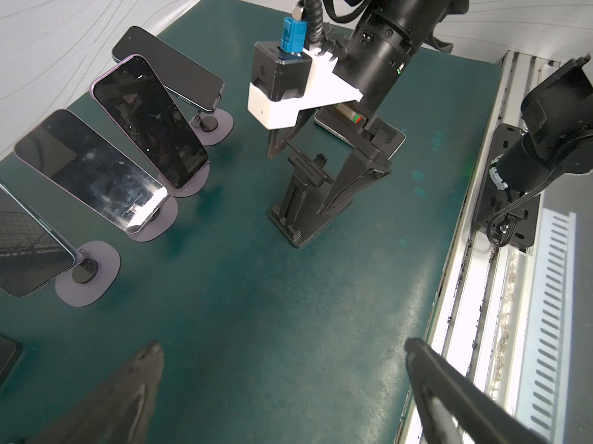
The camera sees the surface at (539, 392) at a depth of 28.2 centimeters.
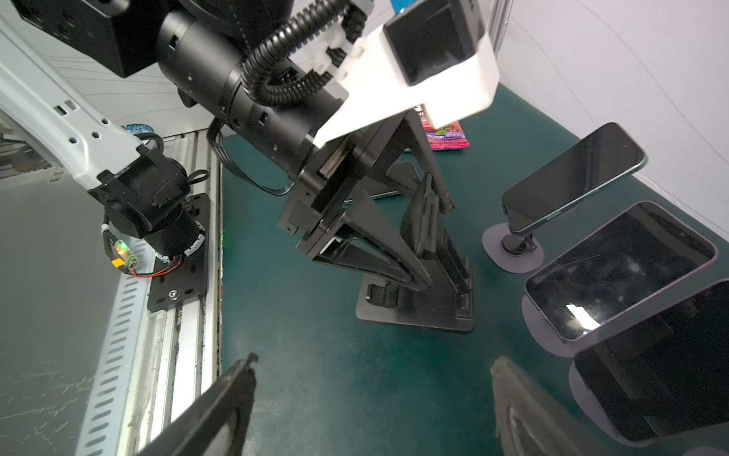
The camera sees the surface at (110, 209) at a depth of 32.5 centimeters.
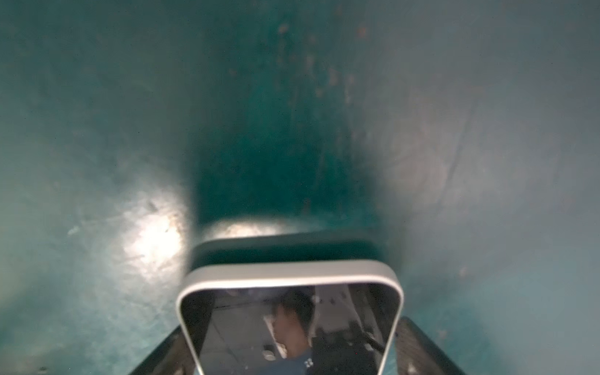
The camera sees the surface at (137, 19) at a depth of 4.9 centimeters.
